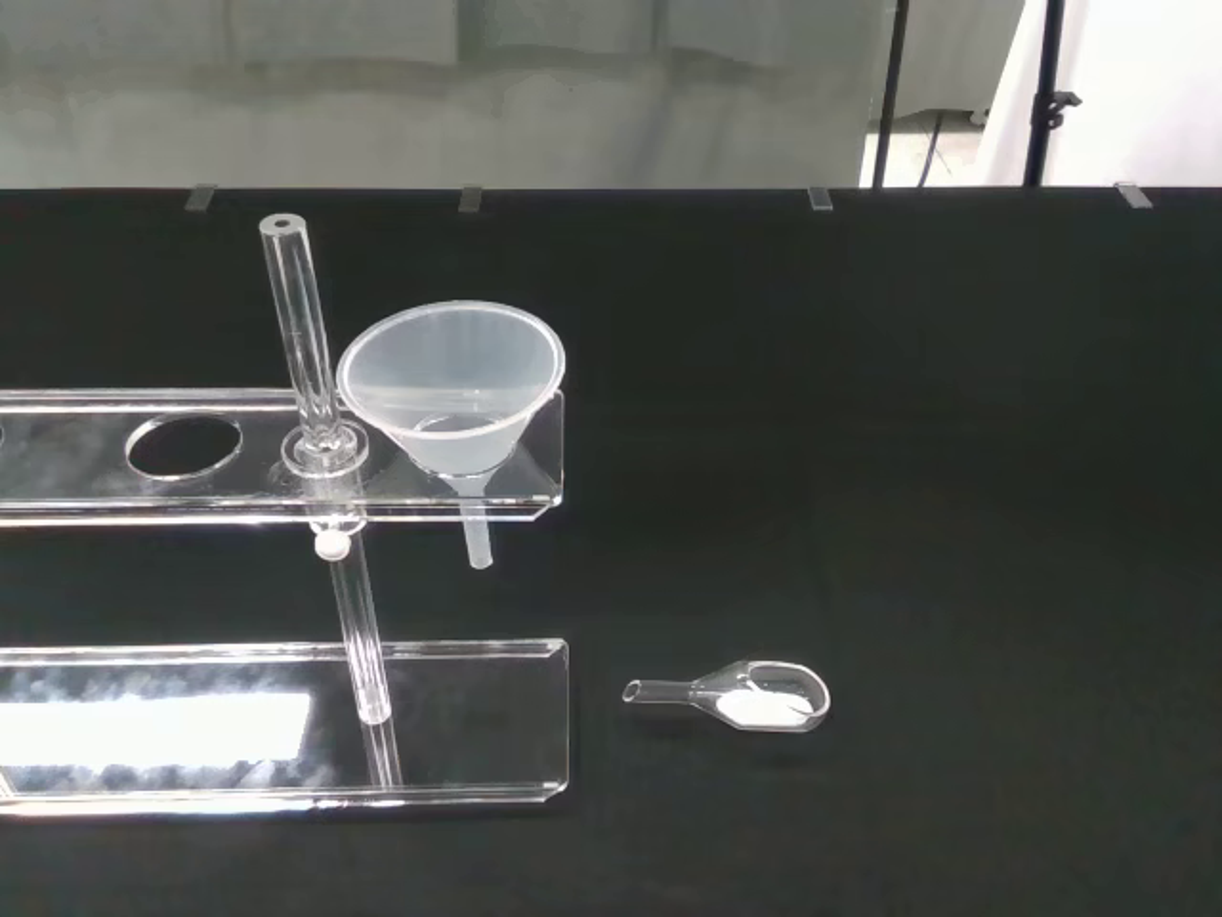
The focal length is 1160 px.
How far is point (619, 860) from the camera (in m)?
0.544
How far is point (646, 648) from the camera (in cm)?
64.2
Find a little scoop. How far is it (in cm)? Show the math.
Position in the image: (736, 696)
Edges: (623, 696), (829, 696)
Size in pixels = 829 - 623 = 206 px
Physical size: about 10.7 cm
Distance = focal length * physical size / size in pixels = 1160 * 10.7 / 206 = 60.3 cm
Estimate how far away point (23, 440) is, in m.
0.488
